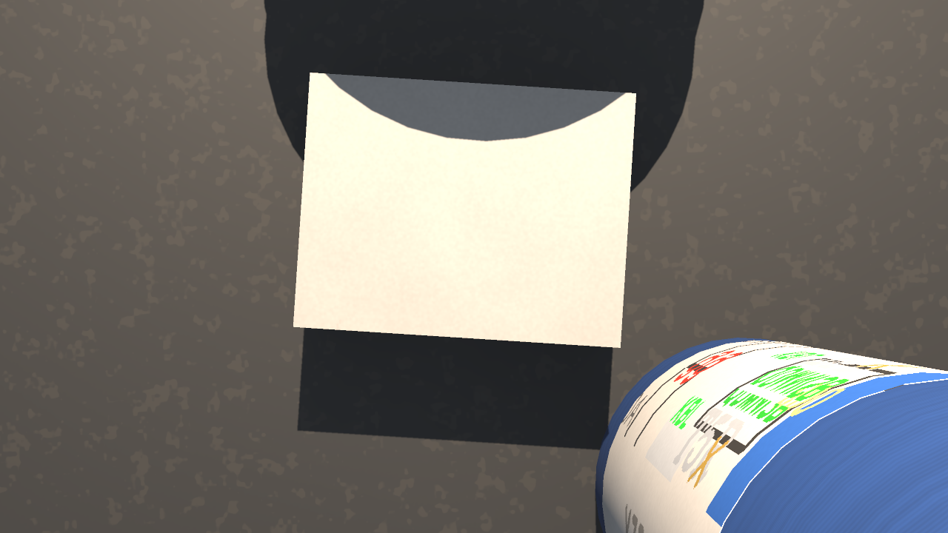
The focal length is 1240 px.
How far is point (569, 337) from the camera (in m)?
0.227
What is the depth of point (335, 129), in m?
0.228
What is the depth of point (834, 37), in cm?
25.6
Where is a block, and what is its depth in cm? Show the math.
Position in the image: (464, 210)
Edge pixels: (302, 199), (627, 220)
Size in the image = sqrt((627 - 302)^2 + (220 - 199)^2) = 326 px
True size ≈ 6.0 cm
Depth = focal length * true size / size in the image = 1240 * 6.0 / 326 = 22.8 cm
